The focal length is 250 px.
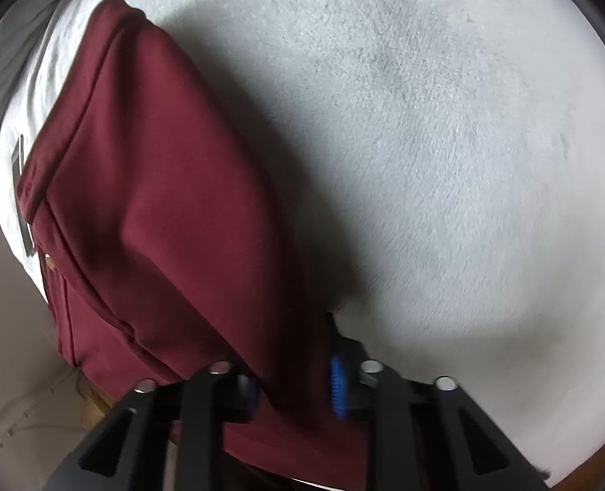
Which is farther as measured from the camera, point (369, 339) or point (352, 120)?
point (369, 339)

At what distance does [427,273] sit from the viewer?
0.096 metres

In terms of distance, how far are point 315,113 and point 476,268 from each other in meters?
0.092

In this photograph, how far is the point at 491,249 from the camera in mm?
85

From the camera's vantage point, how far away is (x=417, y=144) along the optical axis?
82mm

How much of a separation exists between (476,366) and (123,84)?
0.220 m

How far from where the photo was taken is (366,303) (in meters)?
0.106

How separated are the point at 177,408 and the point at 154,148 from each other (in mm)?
94

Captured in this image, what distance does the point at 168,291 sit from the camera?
108mm

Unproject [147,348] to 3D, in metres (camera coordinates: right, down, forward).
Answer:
(-0.083, 0.055, 0.108)

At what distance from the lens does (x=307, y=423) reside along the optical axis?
0.281 feet

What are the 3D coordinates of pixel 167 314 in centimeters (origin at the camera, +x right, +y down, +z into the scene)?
(-6.6, 3.4, 10.8)

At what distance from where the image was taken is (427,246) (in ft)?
0.303

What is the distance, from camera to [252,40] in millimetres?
79

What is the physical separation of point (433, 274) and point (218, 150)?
0.312 feet

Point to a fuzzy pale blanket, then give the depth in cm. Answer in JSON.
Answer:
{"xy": [438, 141], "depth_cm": 8.0}
